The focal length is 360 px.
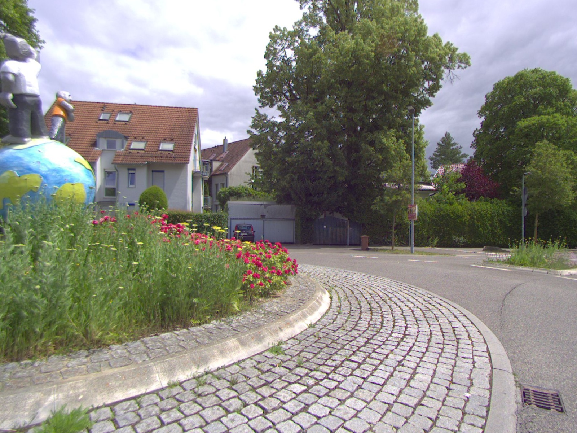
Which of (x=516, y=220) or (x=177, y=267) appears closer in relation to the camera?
(x=177, y=267)

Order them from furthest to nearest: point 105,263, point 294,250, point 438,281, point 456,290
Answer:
point 294,250
point 438,281
point 456,290
point 105,263

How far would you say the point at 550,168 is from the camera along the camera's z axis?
23725 millimetres

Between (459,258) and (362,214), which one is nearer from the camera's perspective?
(459,258)

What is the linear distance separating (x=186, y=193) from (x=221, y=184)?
11.4 meters

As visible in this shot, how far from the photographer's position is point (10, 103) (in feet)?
21.8

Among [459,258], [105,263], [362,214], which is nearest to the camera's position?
[105,263]

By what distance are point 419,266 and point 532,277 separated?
11.4 feet

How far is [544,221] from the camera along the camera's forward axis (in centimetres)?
2891

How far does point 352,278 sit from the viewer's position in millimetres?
9509

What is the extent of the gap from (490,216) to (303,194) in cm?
1563

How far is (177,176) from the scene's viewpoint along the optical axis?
30129 millimetres

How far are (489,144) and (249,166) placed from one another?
97.6 feet

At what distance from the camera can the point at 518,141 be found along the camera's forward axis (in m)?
34.3

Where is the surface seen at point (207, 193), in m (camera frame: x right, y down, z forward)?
(-10.13, -2.76, 45.04)

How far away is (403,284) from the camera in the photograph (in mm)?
8685

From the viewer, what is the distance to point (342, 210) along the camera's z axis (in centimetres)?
2981

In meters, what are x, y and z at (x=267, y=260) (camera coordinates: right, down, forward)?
(-0.43, 0.87, 7.23)

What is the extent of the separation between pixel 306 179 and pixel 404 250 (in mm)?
8851

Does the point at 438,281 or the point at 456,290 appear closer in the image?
the point at 456,290

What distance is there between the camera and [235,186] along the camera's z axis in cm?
4023

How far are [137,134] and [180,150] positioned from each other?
4.27 meters

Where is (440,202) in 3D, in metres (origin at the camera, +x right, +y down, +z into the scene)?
(12.19, -1.02, 28.01)
